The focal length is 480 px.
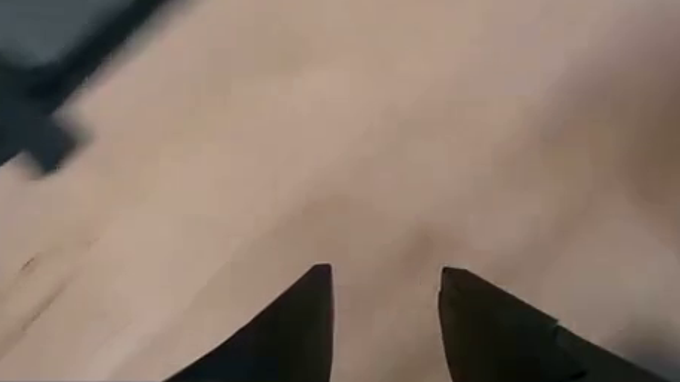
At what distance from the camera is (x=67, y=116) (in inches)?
7.87

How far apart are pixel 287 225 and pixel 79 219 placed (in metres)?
0.086

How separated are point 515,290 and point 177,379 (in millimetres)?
180

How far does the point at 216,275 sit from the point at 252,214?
0.030 m

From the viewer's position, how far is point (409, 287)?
0.681ft

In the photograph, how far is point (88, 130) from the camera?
0.660 ft

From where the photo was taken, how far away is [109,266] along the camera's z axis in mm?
201

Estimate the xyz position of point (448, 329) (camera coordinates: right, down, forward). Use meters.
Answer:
(0.022, 0.028, 0.098)

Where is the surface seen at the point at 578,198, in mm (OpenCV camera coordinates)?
(106, 3, 213)

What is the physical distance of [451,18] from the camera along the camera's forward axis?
214mm

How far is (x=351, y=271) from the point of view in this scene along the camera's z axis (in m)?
0.206

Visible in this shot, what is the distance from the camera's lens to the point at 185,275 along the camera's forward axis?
20.3 cm

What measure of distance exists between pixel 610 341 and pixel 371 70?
16.0cm

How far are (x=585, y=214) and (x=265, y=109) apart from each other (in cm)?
14.8

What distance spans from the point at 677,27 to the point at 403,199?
15.1 cm

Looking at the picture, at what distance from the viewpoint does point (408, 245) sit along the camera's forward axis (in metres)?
0.208

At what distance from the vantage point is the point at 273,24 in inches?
8.21

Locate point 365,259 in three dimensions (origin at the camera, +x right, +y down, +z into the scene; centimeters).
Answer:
(1.1, 2.9, 20.7)
